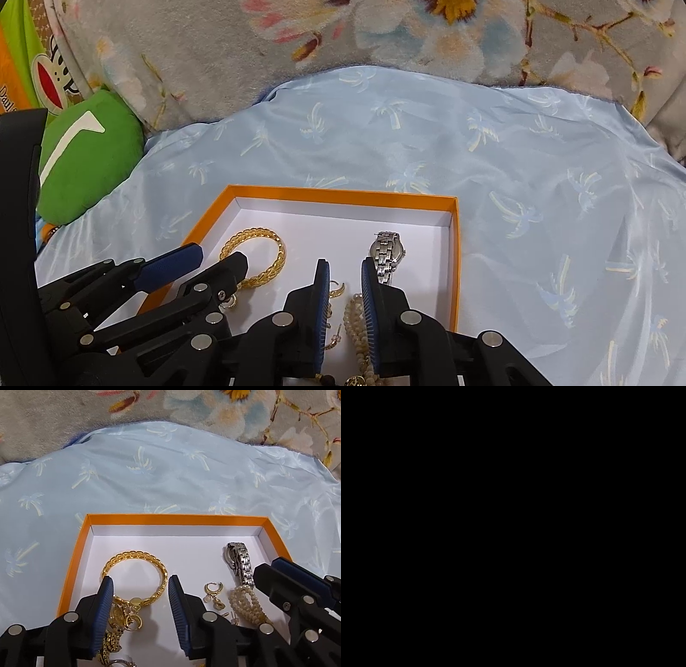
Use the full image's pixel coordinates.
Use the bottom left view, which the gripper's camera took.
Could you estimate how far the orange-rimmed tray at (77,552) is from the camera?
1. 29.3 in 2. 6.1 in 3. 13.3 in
2. 6.1 in

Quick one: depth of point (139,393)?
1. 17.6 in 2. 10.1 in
2. 10.1 in

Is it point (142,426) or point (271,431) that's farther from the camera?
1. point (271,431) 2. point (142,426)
1. point (271,431)

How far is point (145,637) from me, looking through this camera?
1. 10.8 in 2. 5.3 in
2. 5.3 in

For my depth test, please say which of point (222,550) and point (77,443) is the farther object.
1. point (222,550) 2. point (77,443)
2. point (77,443)

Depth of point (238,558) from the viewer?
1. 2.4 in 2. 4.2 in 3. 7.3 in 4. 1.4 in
3. 7.3 in

